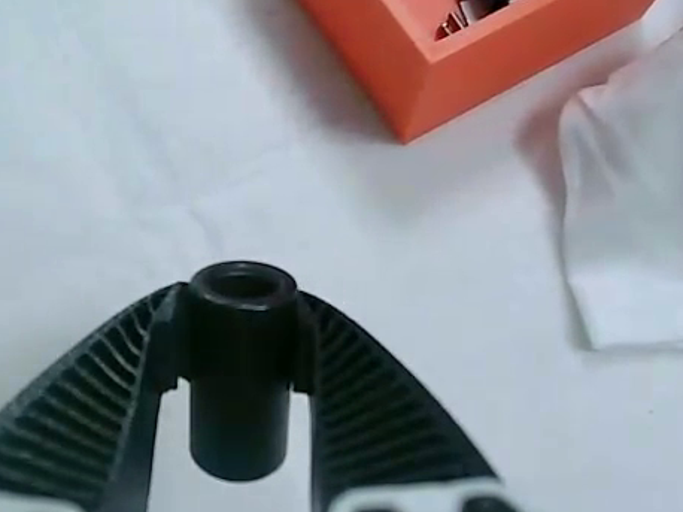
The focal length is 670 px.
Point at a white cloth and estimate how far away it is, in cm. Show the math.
Pixel: (650, 209)
Endpoints: (641, 57), (641, 347)
Span in pixels = 347 - 57 = 290 px
True span: about 8.3 cm
Distance = focal length * true span / span in pixels = 670 * 8.3 / 290 = 19.2 cm
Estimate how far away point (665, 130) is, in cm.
18.9
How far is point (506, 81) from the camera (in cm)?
21.9
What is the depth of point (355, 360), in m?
0.111
